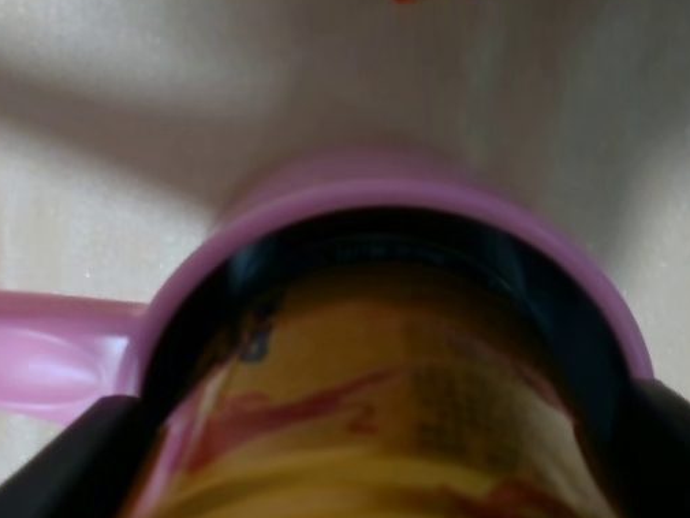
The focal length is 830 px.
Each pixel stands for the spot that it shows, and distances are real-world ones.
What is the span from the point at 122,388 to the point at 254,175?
0.060 metres

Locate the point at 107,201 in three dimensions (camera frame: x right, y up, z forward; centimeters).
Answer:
(-5.1, 1.2, 17.9)

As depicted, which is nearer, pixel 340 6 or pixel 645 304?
pixel 340 6

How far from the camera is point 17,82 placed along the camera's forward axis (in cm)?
17.0

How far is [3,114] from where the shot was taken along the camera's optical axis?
0.172 m

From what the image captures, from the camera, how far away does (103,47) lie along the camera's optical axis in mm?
168

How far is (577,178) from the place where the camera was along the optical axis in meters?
0.178

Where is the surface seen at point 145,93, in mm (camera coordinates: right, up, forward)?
(-41, 34, 171)

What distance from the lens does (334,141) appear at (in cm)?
17.5

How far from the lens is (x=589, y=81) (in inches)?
6.75

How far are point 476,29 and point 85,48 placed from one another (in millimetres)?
79

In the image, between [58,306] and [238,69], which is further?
[238,69]

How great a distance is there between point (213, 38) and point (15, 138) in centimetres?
4.7

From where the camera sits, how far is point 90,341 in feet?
0.441

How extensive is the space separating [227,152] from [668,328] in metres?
0.107

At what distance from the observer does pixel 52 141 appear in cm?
17.4

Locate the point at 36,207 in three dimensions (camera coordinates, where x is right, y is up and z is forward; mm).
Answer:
(-67, 11, 179)

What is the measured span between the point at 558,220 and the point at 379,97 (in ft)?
0.156

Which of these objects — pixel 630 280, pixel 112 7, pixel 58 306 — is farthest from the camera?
pixel 630 280

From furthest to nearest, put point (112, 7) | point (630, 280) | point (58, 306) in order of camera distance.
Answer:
1. point (630, 280)
2. point (112, 7)
3. point (58, 306)

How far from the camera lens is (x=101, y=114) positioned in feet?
0.565

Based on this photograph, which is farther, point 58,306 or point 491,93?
point 491,93
